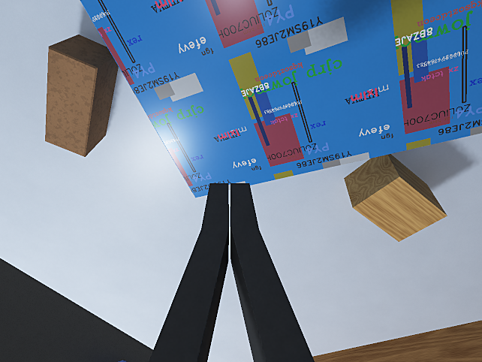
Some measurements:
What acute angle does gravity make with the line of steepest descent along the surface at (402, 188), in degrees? 90
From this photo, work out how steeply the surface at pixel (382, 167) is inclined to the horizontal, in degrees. 90
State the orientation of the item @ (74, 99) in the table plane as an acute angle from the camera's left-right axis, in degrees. 66
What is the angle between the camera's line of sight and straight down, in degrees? 39
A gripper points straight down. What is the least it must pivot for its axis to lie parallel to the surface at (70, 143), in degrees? 90
